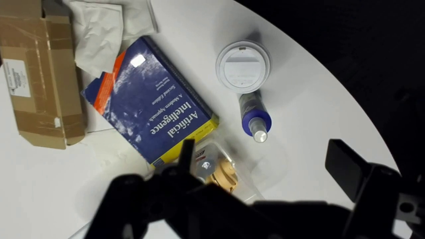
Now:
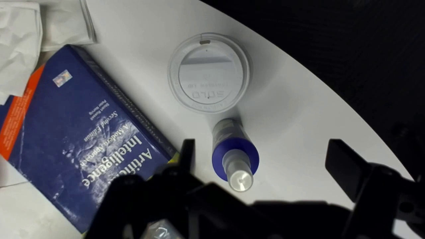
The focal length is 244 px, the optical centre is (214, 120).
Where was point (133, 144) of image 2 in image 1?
[185, 107]
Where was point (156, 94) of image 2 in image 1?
[199, 71]
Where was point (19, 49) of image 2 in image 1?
[107, 39]
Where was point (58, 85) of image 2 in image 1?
[135, 66]
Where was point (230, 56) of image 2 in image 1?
[258, 58]
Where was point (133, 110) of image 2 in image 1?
[185, 84]
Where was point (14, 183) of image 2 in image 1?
[100, 129]
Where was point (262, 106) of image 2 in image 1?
[276, 83]
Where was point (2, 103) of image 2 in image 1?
[98, 77]
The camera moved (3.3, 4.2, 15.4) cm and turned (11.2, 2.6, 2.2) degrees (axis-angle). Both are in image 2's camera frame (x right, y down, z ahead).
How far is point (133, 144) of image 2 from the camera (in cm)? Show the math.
Match in image 1: (185, 107)
Lens distortion: small
With the camera's turn undone = (185, 107) rotated by (-11.2, -2.6, -2.2) degrees = (174, 156)
Disparity in x = 174 − 133 = 41 px
Pixels from centre = 174 − 214 = -40 px
Depth = (focal length × move right − pixels from centre × move ahead) ÷ disparity = (244 × 3.3 − (-40) × 15.4) ÷ 41 = (805.2 − (-616)) ÷ 41 = 1421.2 ÷ 41 = 34.7 cm
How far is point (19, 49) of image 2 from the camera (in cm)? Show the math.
Match in image 1: (107, 39)
Lens distortion: small
With the camera's turn undone = (107, 39) rotated by (-11.2, -2.6, -2.2) degrees = (96, 92)
Disparity in x = 96 − 19 = 77 px
Pixels from centre = 96 − 214 = -118 px
Depth = (focal length × move right − pixels from centre × move ahead) ÷ disparity = (244 × 3.3 − (-118) × 15.4) ÷ 77 = (805.2 − (-1817.2)) ÷ 77 = 2622.4 ÷ 77 = 34.1 cm
